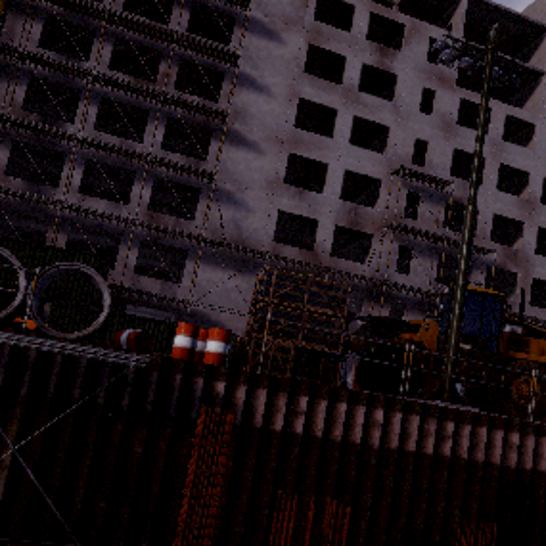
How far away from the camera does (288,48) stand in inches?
1670

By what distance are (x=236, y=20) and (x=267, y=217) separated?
13.3 metres

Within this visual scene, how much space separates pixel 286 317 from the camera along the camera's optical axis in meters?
15.5

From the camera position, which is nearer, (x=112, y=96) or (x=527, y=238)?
(x=112, y=96)

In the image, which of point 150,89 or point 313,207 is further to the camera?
point 313,207

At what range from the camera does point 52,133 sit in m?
36.6

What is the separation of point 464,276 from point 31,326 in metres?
20.7

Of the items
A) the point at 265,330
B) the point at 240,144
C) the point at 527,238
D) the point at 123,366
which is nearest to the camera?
the point at 123,366

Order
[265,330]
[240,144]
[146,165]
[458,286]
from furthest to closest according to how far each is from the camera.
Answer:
[240,144]
[146,165]
[458,286]
[265,330]

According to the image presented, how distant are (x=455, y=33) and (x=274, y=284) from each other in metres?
39.4

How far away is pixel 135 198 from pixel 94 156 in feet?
11.0

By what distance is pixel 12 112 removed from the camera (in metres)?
37.2

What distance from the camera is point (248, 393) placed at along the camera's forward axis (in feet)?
46.2

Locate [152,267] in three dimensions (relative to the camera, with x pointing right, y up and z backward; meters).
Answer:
(-9.30, 0.34, -49.02)

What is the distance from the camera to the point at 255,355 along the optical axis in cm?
1506

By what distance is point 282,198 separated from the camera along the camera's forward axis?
1597 inches

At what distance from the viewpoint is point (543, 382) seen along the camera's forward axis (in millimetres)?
18411

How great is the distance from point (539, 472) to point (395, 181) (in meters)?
29.7

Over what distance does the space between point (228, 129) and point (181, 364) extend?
2895 centimetres

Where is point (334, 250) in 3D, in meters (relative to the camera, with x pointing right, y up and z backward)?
(5.08, 1.78, -49.48)

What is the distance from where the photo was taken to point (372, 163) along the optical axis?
140ft

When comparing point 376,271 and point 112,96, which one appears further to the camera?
point 376,271

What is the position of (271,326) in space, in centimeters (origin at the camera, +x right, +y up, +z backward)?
(-1, -137, -1532)
